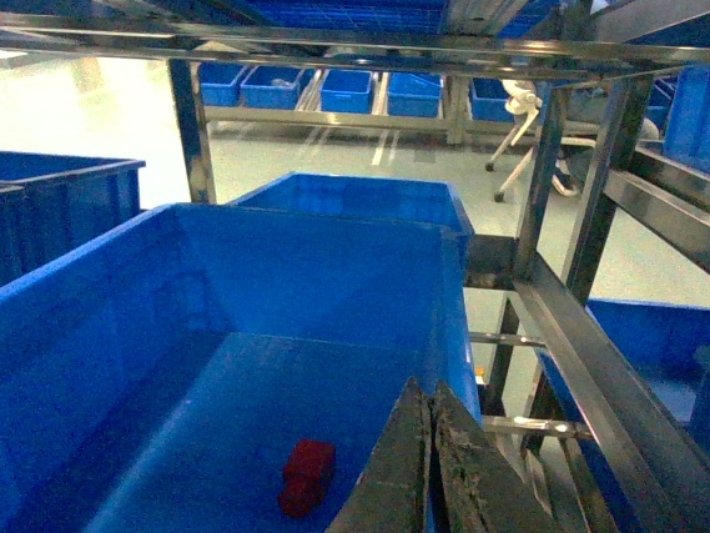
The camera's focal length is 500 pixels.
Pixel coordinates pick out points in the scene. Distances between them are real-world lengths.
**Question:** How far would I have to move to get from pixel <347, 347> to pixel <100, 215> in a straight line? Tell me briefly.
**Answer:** ~59.7 centimeters

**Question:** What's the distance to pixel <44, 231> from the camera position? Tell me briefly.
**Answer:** Maybe 78.3 centimeters.

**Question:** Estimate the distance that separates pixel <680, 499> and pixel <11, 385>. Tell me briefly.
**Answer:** Somewhere around 53.4 centimeters.

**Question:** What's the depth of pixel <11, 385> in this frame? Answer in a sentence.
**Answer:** That's 35.6 centimeters.

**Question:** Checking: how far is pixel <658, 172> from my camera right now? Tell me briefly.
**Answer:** Approximately 76.5 centimeters.

